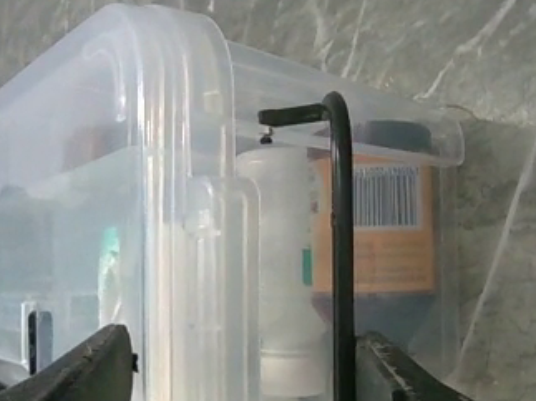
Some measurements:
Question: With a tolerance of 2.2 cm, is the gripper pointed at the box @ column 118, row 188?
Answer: No.

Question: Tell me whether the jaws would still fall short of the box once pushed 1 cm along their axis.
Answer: Yes.

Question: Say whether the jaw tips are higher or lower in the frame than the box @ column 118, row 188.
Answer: Lower.

